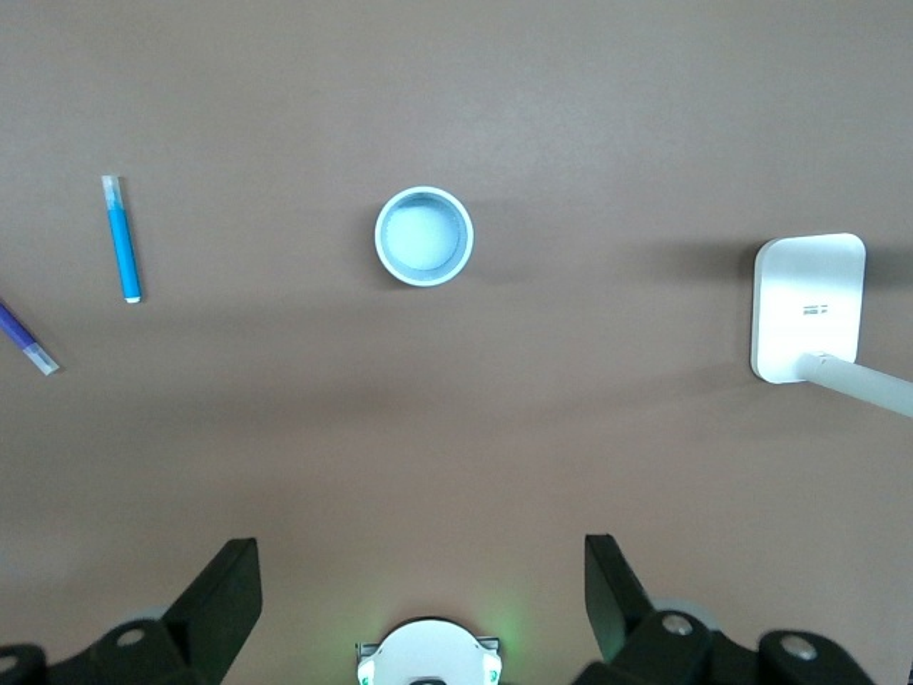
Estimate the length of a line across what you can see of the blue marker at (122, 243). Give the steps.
True span ≈ 13.2 cm
Edges: (109, 176), (134, 302)
Span in pixels = √((134 − 109)² + (302 − 176)²) = 128 px
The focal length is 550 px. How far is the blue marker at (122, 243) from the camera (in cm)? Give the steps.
Depth = focal length × true span ÷ span in pixels = 550 × 13.2 ÷ 128 = 56.7 cm
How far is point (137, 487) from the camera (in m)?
0.65
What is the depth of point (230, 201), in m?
0.58
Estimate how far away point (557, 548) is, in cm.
69.9
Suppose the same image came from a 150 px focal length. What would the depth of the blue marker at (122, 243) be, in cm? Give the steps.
Depth = focal length × true span ÷ span in pixels = 150 × 13.2 ÷ 128 = 15.5 cm
